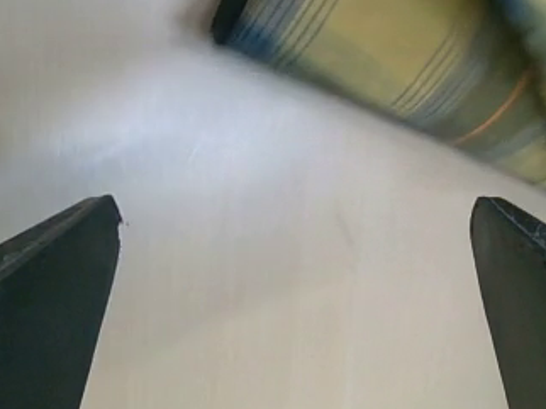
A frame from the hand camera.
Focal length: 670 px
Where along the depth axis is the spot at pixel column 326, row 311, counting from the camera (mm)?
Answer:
254
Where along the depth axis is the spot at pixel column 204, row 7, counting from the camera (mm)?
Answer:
183
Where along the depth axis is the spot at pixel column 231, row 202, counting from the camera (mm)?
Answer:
213
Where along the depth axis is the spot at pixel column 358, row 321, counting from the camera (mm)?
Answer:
266
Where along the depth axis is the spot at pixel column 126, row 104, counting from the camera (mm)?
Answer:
182
